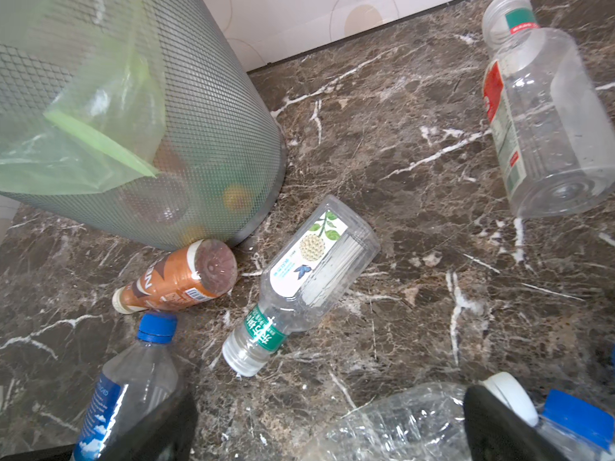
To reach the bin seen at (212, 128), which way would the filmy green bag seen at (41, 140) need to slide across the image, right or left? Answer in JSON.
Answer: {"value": "right"}
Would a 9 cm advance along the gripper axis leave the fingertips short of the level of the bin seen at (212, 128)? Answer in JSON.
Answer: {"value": true}
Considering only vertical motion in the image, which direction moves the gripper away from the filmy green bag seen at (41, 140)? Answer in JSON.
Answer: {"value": "down"}
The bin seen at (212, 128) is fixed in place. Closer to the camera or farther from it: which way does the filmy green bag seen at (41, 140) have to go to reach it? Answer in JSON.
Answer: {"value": "farther"}
